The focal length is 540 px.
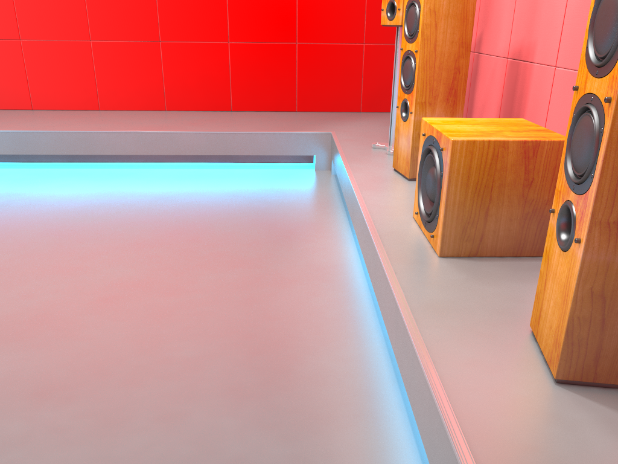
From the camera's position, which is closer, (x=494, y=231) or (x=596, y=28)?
(x=596, y=28)

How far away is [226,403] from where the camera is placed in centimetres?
137

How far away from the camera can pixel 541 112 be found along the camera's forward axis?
2.25 meters

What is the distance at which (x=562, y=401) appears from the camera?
101cm

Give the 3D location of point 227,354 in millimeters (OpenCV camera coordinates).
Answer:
(-239, 359, 1567)

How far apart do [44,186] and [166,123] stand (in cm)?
90

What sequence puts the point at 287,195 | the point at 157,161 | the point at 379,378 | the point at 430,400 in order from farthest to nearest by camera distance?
1. the point at 157,161
2. the point at 287,195
3. the point at 379,378
4. the point at 430,400

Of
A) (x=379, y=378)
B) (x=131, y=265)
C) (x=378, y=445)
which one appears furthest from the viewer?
(x=131, y=265)

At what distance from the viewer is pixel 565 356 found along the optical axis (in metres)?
1.03

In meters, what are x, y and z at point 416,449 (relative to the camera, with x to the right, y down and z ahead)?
(0.25, 0.50, 1.23)

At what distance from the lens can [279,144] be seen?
342cm

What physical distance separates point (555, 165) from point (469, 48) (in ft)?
2.96

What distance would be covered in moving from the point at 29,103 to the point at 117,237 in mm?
2292

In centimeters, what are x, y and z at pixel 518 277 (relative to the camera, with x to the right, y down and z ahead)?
(59, 13, 150)

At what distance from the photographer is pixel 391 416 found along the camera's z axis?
1331mm

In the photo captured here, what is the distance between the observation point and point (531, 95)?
92.4 inches

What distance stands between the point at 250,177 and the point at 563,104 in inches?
72.5

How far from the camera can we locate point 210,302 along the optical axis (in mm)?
1854

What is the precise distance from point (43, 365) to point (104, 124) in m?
2.39

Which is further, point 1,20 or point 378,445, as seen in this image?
point 1,20

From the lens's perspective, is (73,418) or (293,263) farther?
(293,263)

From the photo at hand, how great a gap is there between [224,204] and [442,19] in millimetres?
1389

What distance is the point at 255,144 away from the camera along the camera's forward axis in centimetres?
341
